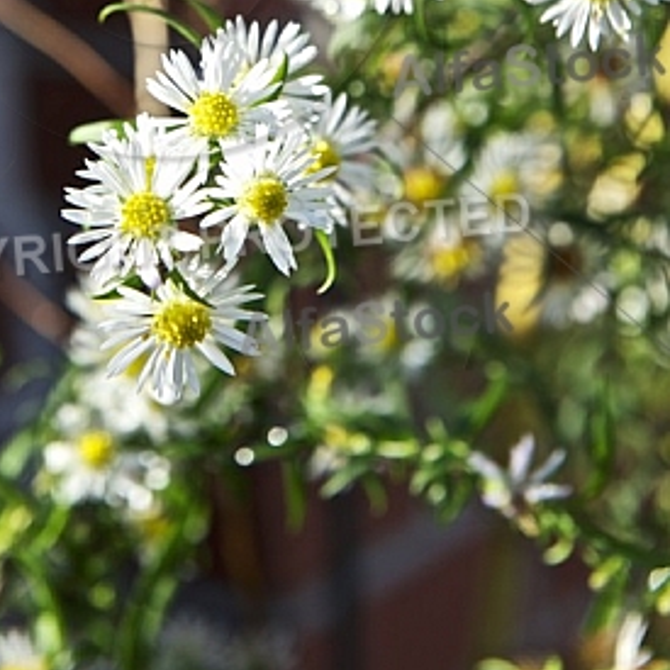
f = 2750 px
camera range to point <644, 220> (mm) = 335
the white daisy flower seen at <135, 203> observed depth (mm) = 269
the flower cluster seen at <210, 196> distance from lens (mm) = 267
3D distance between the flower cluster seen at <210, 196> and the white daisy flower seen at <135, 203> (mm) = 8
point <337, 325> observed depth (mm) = 337
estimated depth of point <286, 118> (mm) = 268
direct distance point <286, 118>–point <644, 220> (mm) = 83
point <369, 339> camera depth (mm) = 343
